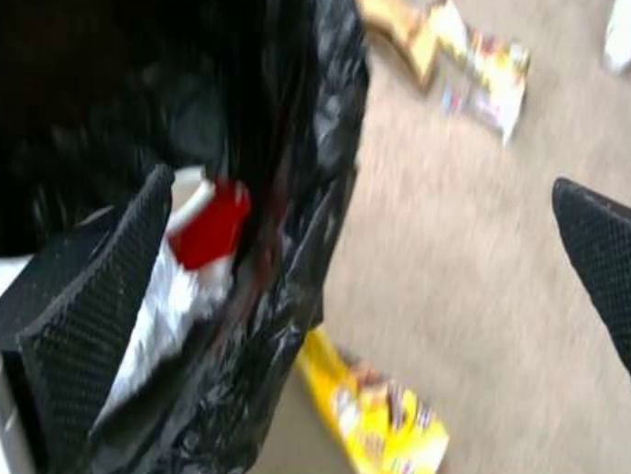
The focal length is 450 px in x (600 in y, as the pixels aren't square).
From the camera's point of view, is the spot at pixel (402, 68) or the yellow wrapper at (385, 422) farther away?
the spot at pixel (402, 68)
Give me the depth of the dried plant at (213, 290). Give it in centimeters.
There isn't a dried plant in this view.
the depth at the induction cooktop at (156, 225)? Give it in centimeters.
No induction cooktop in view, so I can't say.
